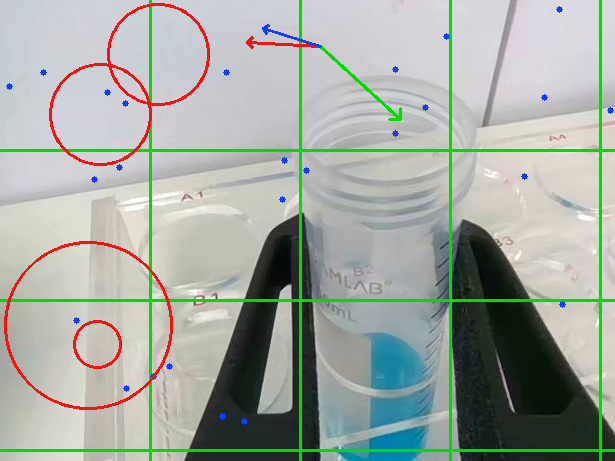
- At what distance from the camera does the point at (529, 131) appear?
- That's 0.31 m.
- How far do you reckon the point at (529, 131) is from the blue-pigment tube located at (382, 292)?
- Best guess: 0.24 m.
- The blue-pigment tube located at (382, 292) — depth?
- Looks like 0.11 m.
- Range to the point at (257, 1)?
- Close to 0.24 m.
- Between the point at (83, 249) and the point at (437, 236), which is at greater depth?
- The point at (83, 249) lies farther out.
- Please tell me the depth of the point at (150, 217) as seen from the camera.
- 0.28 m or so.
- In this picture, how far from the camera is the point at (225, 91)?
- Close to 0.27 m.
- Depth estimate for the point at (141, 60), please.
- I'd say 0.25 m.
